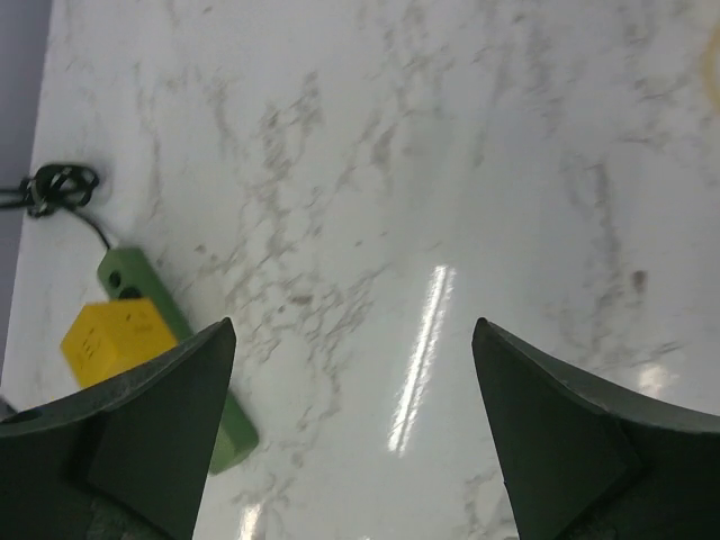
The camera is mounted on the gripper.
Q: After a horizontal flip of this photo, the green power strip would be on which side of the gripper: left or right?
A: right
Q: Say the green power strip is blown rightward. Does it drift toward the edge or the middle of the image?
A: the middle
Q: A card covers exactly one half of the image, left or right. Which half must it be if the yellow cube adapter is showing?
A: right
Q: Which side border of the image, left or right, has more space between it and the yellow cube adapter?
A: right
